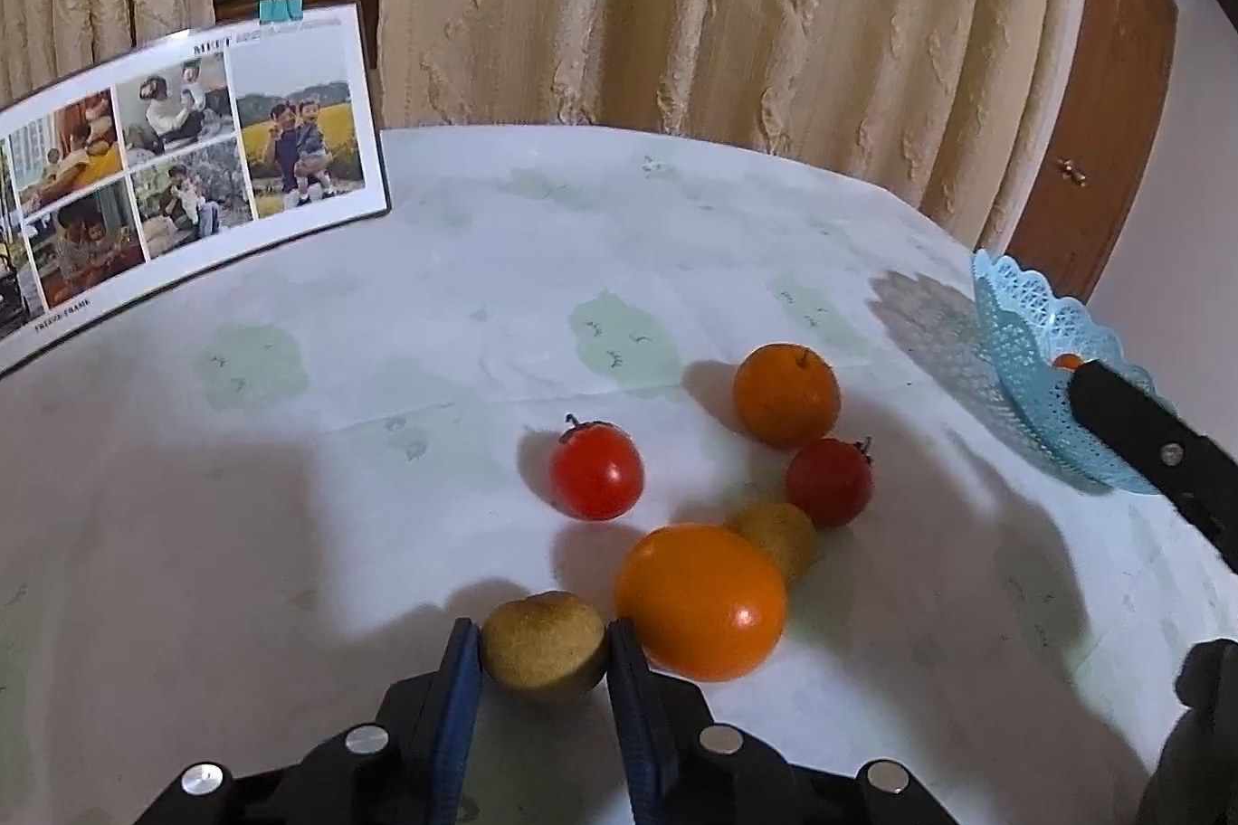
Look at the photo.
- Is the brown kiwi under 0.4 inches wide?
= no
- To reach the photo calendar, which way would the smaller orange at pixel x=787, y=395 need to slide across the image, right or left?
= left
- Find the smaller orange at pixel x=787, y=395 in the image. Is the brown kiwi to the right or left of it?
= left
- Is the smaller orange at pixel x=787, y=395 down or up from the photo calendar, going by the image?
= down
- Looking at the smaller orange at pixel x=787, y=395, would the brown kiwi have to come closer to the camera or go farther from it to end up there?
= farther
